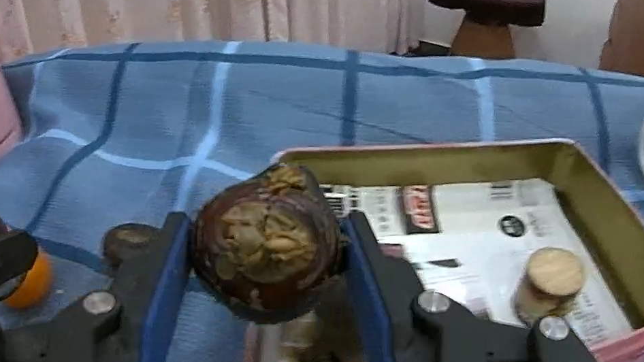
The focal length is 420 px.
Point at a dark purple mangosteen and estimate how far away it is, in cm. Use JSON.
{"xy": [266, 252], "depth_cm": 9.8}
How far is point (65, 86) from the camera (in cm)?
38.0
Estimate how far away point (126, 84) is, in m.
0.365
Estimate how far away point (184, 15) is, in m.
1.325
